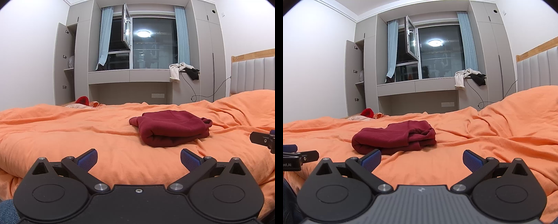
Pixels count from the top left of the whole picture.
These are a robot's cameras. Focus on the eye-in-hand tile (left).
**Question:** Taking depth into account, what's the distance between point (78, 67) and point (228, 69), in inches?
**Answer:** 102.4 in

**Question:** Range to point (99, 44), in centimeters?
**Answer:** 217.2 cm

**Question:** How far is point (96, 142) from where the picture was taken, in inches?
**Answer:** 11.4 in

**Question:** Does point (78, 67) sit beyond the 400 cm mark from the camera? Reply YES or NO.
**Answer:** NO

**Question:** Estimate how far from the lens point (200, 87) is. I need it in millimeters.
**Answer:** 1904 mm

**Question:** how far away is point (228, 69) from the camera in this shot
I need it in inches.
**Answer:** 67.7 in

